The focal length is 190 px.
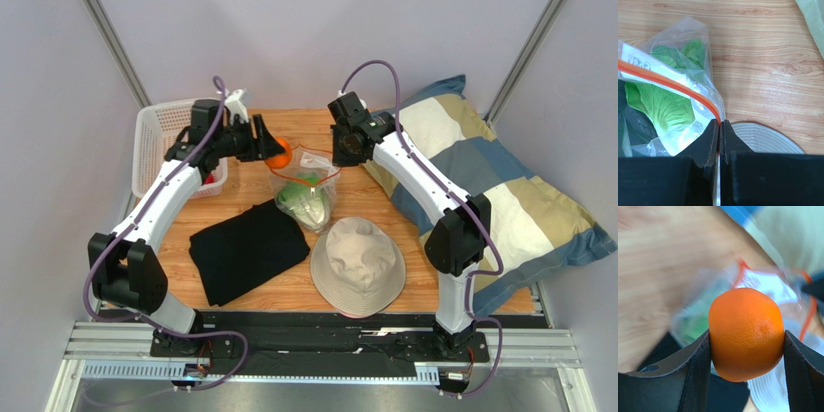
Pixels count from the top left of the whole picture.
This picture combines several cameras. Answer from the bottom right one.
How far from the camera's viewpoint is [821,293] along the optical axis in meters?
0.241

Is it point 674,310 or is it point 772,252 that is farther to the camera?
point 772,252

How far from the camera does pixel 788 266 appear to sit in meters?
0.451

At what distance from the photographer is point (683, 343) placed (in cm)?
35.3

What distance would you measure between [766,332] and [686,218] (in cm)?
35.6

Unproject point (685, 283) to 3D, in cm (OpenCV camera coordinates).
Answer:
(-6.7, -5.0, 38.0)

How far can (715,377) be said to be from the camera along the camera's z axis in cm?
35.4

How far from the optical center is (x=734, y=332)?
0.396 ft

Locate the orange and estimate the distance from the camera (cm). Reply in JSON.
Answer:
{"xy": [747, 333], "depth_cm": 11.9}

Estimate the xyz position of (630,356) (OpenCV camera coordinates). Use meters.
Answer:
(-0.146, 0.078, 0.329)

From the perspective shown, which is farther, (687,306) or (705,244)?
(705,244)

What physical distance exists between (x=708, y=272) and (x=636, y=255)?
0.134 metres

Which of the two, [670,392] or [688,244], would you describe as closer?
[670,392]

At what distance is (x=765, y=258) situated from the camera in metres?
0.475

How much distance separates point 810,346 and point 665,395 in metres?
0.344

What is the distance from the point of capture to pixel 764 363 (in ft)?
0.406

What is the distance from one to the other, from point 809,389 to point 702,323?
31.4 cm

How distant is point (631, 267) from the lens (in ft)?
1.131
